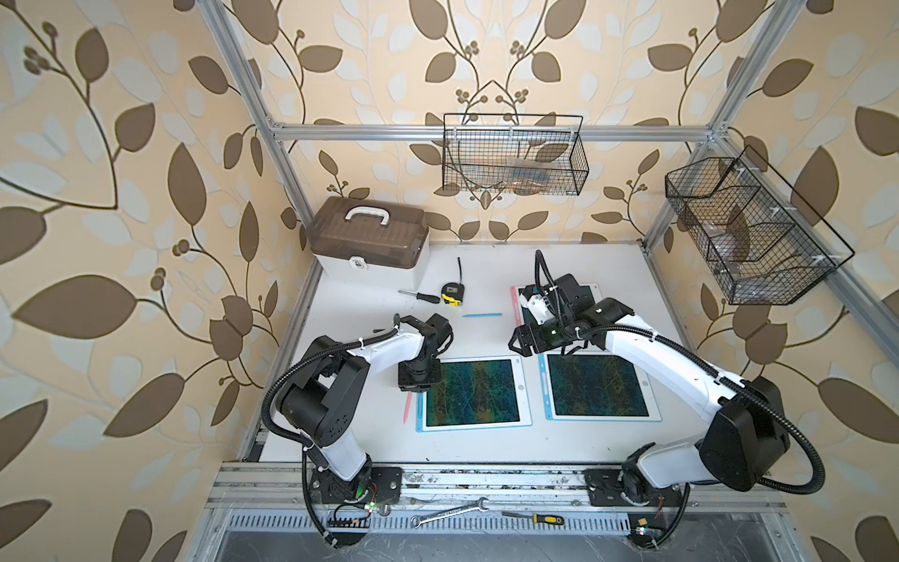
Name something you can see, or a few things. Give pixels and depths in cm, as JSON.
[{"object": "yellow black tape measure", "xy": [453, 294], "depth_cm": 105.4}, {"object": "silver wrench", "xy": [452, 513], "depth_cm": 72.2}, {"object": "yellow black handle screwdriver", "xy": [537, 518], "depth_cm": 71.2}, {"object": "aluminium base rail", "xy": [432, 499], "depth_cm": 74.5}, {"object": "brown lid white toolbox", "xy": [384, 244], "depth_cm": 94.5}]
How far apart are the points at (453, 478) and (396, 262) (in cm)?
58.4
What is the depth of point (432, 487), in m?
0.77
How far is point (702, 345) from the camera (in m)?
1.01
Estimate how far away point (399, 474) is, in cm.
77.3
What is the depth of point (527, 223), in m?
1.20
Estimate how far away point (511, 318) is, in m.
1.04
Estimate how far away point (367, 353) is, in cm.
52.3
